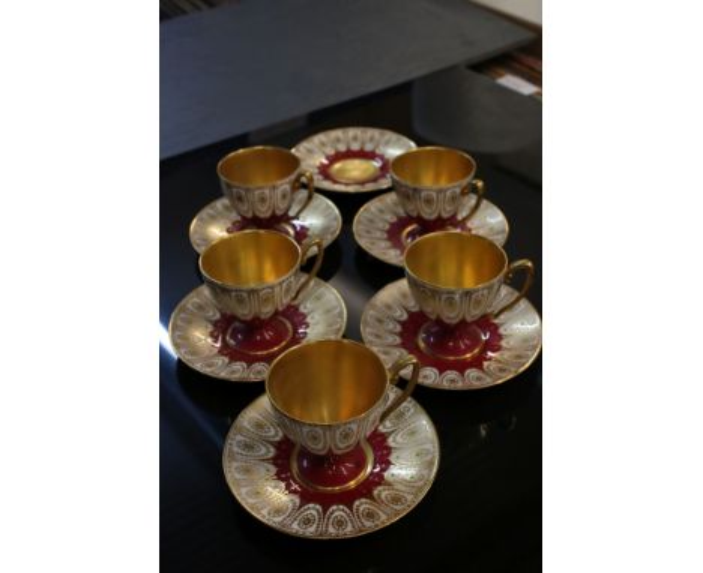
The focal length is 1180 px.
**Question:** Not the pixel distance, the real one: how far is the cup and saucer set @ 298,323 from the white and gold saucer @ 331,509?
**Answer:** The distance is about 6.0 in.

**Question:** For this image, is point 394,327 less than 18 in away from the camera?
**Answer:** no

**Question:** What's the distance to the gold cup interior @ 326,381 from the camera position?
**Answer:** 25.4 in from the camera.

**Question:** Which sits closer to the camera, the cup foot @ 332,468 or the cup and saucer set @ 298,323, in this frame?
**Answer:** It looks like the cup foot is nearer.

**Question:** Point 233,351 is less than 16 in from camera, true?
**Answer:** no

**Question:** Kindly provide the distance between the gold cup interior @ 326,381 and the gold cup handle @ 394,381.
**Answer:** approx 1.6 in

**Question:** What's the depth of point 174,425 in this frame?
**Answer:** Roughly 26.1 in from the viewpoint.

